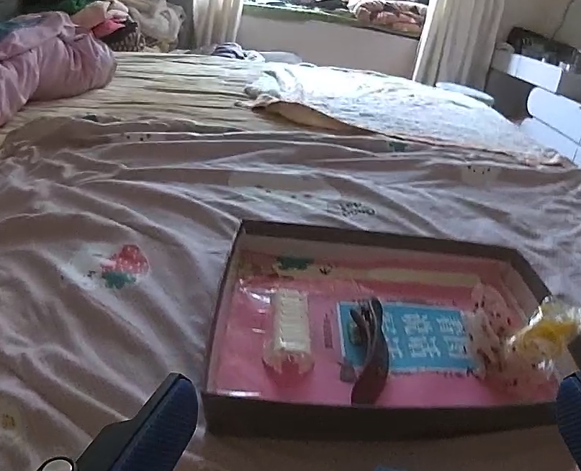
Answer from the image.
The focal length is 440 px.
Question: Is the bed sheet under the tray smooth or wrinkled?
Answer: The bed sheet is wrinkled.

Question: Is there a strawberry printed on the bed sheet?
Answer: Yes, a red strawberry is printed on the sheet to the left of the tray.

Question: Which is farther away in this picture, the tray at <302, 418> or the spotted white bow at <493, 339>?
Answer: the spotted white bow

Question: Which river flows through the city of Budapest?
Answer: The Danube flows through Budapest.

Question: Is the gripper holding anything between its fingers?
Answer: No, the gripper does not appear to be holding anything, as the space between its fingers looks empty.

